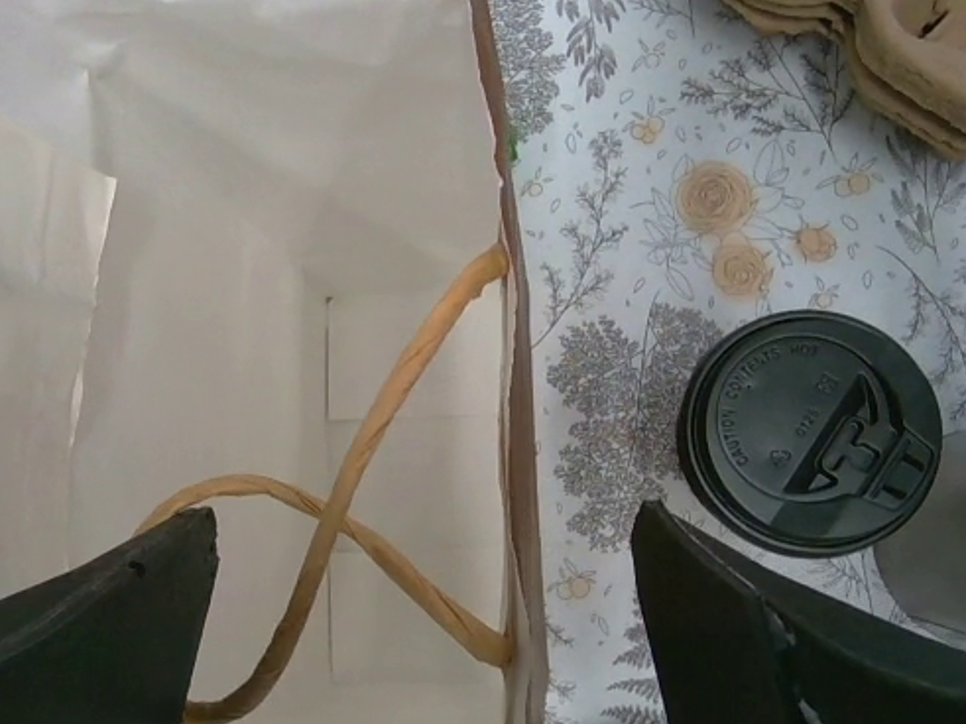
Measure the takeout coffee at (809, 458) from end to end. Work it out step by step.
Real size ≈ 8.8 cm
Edge pixels: (809, 311), (809, 555)
Size in the image = 555 − 311 = 244 px
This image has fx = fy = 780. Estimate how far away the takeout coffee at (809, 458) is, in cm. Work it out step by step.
Distance = focal length × real size / size in the image = 780 × 8.8 / 244 = 28.1 cm
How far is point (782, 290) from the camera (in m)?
0.39
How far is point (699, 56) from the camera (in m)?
0.41
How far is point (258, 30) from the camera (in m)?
0.19
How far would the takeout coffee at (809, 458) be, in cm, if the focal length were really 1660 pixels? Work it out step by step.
Distance = focal length × real size / size in the image = 1660 × 8.8 / 244 = 59.9 cm
